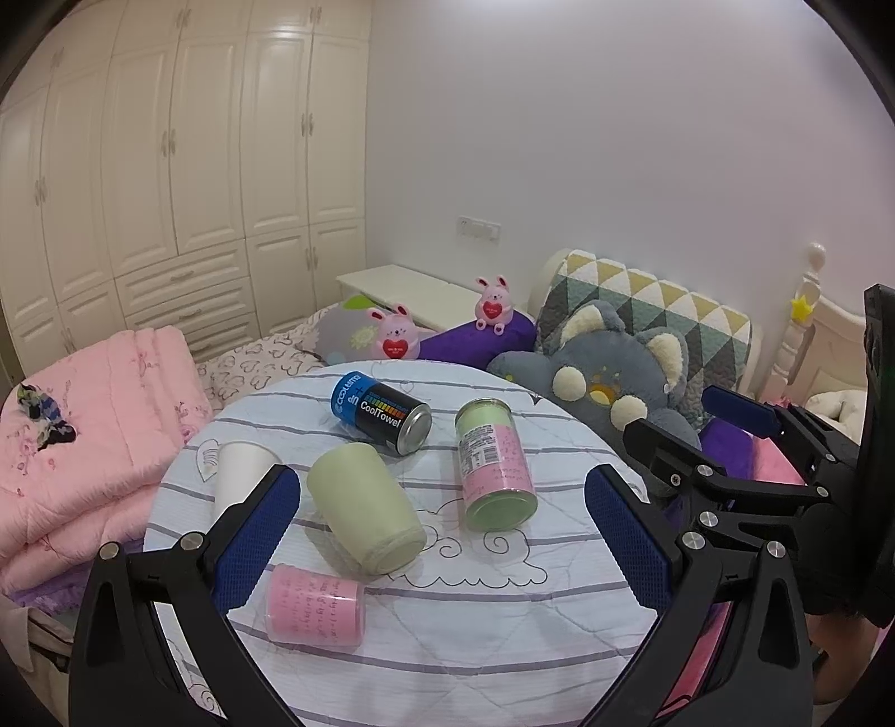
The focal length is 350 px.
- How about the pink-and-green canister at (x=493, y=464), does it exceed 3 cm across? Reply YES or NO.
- YES
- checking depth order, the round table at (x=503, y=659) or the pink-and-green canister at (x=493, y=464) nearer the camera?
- the round table
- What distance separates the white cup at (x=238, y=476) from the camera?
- about 26.7 cm
